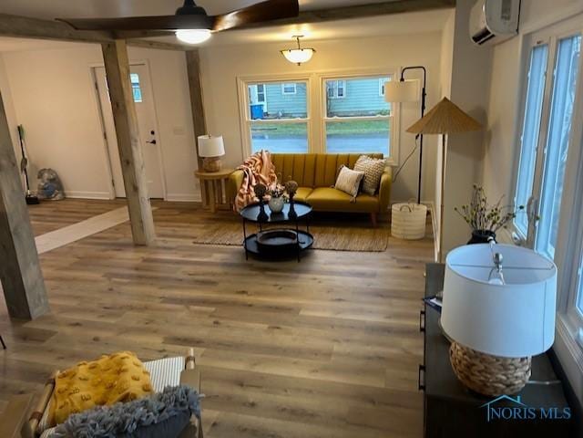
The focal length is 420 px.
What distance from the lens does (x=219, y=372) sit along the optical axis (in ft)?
8.61

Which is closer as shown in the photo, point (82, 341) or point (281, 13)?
point (281, 13)

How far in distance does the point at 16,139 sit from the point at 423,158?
6573mm

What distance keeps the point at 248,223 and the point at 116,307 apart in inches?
94.0

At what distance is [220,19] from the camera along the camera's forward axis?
2.01 meters

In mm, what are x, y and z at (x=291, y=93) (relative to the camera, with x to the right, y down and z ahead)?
(-6, -1762, 5941)

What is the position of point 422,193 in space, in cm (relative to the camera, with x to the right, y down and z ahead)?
(177, -34, 571)

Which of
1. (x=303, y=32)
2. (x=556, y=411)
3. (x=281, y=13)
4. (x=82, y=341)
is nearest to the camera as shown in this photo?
(x=556, y=411)

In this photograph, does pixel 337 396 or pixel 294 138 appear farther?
pixel 294 138

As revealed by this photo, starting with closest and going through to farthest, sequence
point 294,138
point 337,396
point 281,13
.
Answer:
point 281,13, point 337,396, point 294,138

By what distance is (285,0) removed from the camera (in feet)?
5.92

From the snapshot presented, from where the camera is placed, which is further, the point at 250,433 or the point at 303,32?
the point at 303,32

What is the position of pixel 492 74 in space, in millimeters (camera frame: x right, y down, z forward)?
(1480, -1064, 3113)

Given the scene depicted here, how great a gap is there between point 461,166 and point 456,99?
1.78ft

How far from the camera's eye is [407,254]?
430 centimetres

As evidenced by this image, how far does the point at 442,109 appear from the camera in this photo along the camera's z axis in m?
2.98

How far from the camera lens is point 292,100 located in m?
5.96

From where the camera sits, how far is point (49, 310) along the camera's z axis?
3.50 meters

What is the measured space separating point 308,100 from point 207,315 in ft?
11.7

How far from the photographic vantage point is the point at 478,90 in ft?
10.6

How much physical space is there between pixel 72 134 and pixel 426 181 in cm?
561

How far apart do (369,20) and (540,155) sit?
8.65ft

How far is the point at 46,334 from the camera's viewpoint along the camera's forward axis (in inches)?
125
